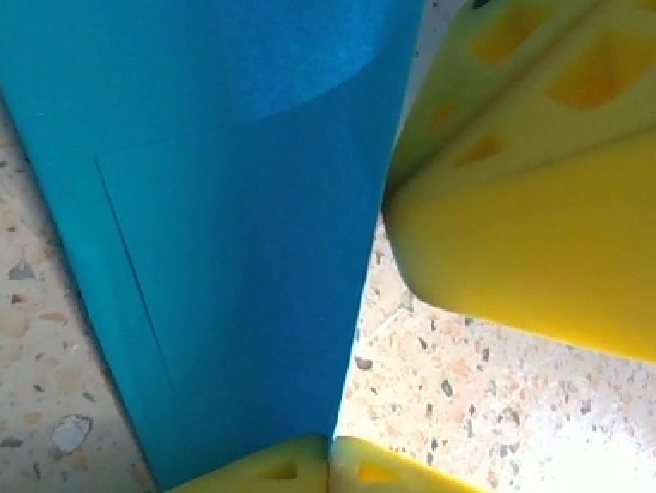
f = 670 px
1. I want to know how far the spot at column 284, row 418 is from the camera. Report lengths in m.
Maybe 0.097 metres.
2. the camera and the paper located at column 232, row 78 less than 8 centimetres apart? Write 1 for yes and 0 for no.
0
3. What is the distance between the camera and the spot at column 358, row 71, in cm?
Maybe 11.4 centimetres.
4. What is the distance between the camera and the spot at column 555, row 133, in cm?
It's 6.6 centimetres away.
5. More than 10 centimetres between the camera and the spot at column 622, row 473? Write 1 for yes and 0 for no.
1
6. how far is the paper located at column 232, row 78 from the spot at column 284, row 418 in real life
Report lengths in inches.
Just about 2.0 inches.
